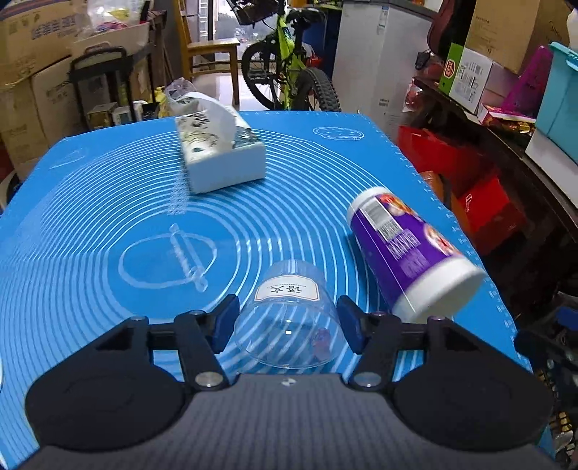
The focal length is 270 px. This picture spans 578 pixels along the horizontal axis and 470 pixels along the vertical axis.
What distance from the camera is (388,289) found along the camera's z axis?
184 mm

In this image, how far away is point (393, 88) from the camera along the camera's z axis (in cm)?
112.0

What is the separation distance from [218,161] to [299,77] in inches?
25.30

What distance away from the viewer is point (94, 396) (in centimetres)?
4.2

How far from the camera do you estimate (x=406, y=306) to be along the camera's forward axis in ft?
0.53

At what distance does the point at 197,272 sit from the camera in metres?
0.23

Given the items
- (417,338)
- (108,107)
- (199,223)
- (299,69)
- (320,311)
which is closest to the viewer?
(417,338)

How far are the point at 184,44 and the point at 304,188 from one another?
1630 millimetres

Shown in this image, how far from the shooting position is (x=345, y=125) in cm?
46.6

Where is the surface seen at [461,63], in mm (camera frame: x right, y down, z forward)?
(603, -607, 663)

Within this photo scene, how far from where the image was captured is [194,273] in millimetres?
228

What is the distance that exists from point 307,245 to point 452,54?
98.8cm

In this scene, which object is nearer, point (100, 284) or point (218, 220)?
point (100, 284)

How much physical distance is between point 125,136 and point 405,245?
1.564ft

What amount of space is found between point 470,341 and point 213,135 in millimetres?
300

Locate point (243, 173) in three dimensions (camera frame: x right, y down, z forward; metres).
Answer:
(-0.055, -0.072, 0.305)

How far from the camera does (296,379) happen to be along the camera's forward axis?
60mm

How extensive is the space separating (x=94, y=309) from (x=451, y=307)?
0.29 m

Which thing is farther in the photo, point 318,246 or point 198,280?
point 318,246

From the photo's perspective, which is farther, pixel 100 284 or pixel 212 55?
pixel 212 55

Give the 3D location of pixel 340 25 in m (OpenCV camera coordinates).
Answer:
(0.318, -1.358, 1.332)

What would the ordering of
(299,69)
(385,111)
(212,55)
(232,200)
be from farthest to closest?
1. (212,55)
2. (385,111)
3. (299,69)
4. (232,200)

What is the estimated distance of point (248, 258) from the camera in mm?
245
